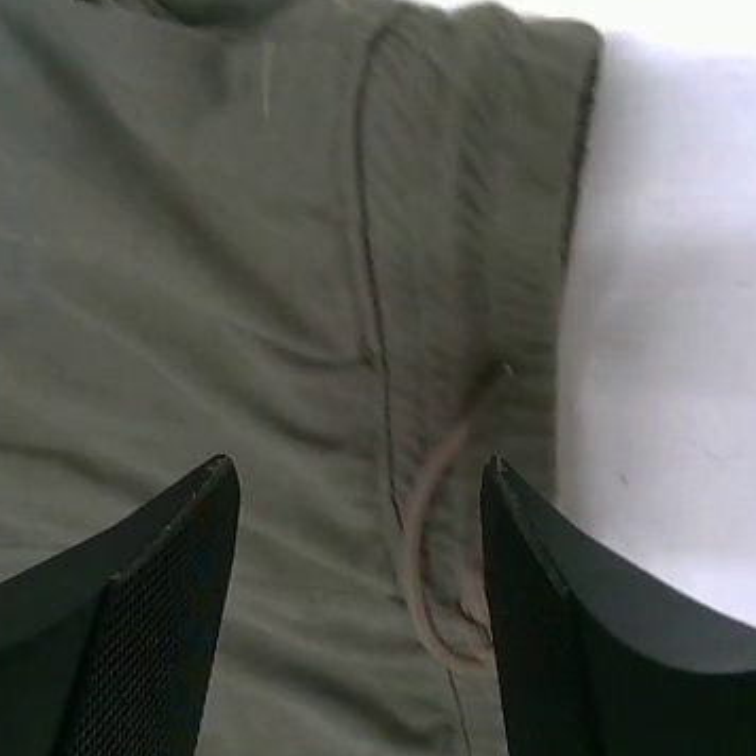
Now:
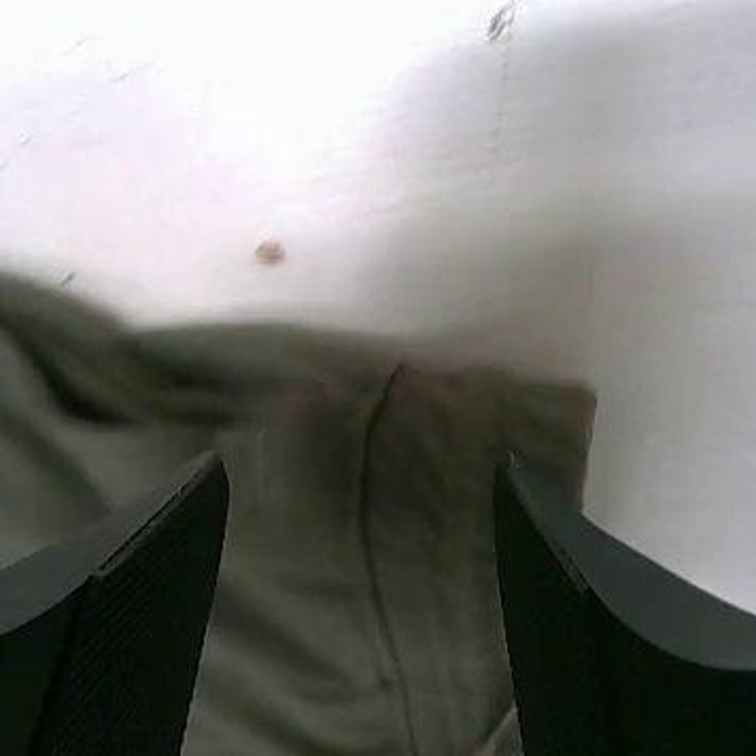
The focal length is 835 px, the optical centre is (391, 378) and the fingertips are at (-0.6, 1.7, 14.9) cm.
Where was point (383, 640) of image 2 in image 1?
[369, 300]
